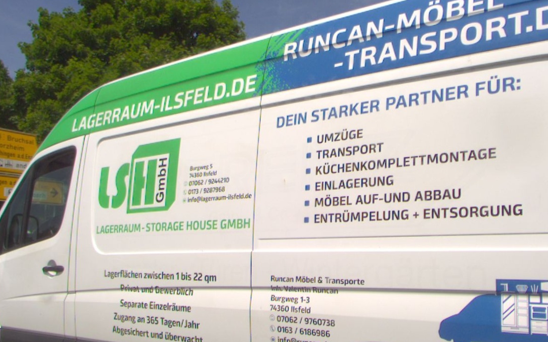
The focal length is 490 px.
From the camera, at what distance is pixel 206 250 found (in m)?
2.80

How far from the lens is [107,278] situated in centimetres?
321

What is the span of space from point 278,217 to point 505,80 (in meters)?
1.23

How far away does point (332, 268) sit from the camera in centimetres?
232

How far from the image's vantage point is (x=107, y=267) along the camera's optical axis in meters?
3.22

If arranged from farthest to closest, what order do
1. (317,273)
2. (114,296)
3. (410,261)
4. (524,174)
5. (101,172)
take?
(101,172)
(114,296)
(317,273)
(410,261)
(524,174)

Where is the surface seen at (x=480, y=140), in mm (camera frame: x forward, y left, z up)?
(2102, -885, 123)

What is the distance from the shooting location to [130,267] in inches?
122

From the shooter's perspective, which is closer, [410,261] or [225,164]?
[410,261]

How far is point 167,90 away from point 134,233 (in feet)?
2.97

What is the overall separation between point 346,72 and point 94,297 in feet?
7.08

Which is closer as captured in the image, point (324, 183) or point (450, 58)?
point (450, 58)

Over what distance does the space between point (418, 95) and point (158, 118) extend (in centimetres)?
170

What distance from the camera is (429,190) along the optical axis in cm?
217

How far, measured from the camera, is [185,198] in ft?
9.76

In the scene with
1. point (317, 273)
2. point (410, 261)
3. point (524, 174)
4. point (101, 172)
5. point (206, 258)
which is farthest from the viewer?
point (101, 172)

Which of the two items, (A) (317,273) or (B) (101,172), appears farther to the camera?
(B) (101,172)

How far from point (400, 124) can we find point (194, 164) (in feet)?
4.21

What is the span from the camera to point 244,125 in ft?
9.41

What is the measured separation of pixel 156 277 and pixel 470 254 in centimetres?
181

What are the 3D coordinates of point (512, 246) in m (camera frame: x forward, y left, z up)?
(1.93, -0.96, -0.29)

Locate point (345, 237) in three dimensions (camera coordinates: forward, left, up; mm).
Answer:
(2349, -344, -308)

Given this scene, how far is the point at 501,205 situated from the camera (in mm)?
1983
